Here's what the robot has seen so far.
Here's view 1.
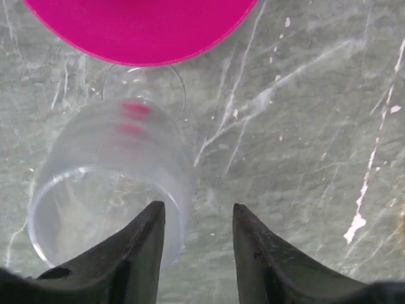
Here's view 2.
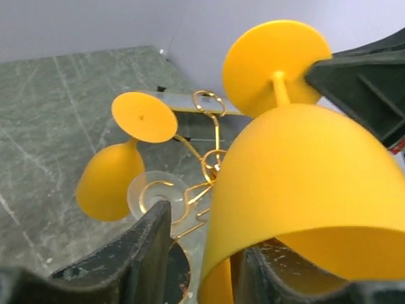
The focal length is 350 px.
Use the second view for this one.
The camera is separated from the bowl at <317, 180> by 11 centimetres.
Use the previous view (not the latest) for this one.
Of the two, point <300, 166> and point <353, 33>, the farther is point <300, 166>.
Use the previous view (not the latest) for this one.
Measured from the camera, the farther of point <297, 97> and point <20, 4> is point <297, 97>.
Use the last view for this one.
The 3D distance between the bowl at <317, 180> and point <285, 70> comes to 14 centimetres.
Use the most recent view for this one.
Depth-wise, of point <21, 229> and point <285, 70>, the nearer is point <285, 70>.
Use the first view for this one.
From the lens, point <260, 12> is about 27 centimetres away.
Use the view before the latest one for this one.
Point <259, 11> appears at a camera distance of 27 centimetres.
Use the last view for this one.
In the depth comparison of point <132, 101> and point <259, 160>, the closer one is point <259, 160>.
